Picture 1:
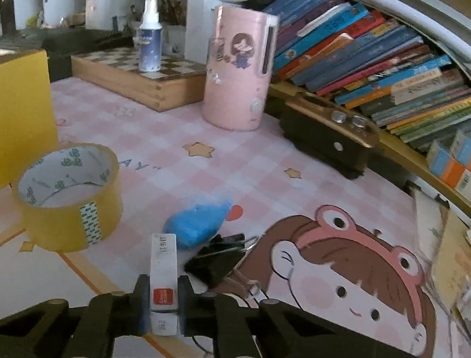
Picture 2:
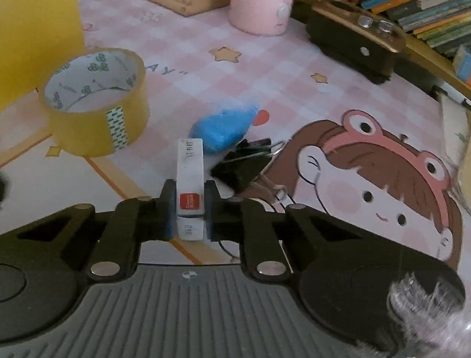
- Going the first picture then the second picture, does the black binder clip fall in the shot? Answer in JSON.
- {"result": "no"}
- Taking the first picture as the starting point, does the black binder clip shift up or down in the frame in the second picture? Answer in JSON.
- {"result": "up"}
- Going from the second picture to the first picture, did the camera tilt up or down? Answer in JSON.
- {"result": "up"}
